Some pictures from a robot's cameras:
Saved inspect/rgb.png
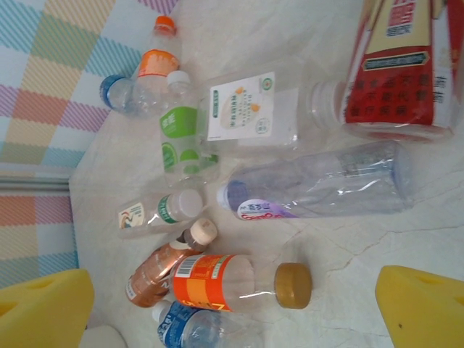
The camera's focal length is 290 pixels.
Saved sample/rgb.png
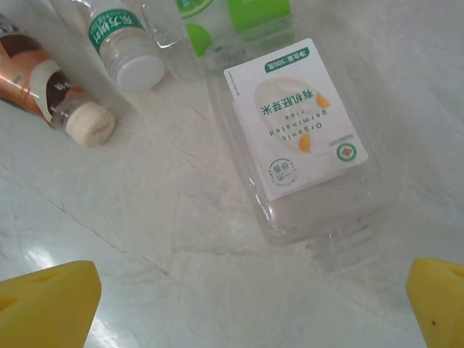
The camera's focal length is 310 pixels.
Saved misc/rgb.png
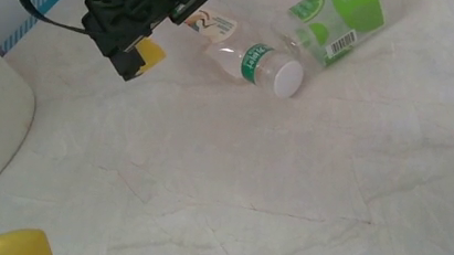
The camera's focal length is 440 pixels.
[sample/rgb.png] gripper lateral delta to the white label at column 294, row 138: right 26 mm
